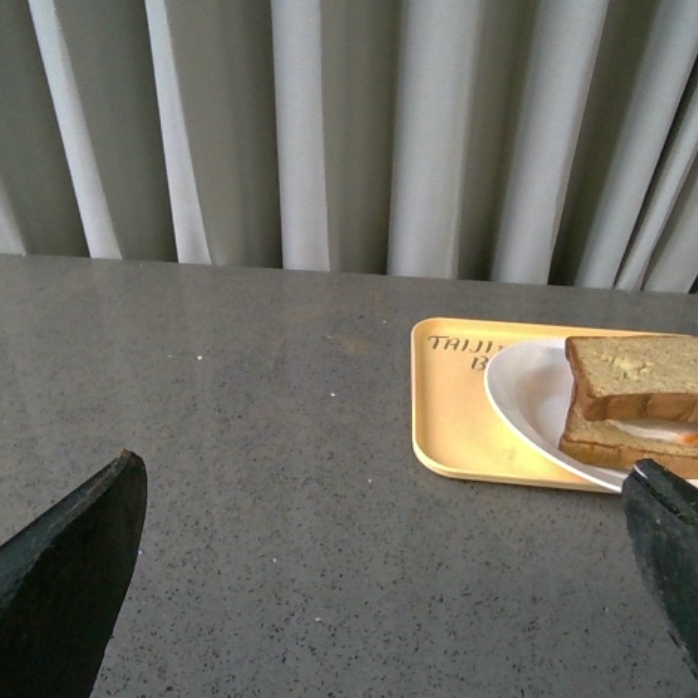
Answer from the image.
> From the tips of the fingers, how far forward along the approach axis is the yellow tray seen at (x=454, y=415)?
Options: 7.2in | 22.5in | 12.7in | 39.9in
12.7in
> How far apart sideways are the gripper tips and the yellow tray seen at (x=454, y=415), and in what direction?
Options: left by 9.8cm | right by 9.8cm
right by 9.8cm
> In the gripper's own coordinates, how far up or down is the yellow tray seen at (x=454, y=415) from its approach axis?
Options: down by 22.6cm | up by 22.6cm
down by 22.6cm
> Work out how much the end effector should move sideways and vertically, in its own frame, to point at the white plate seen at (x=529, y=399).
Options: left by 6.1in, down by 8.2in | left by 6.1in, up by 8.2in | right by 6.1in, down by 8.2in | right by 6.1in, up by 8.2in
right by 6.1in, down by 8.2in
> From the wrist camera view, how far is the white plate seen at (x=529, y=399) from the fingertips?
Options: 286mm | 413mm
413mm
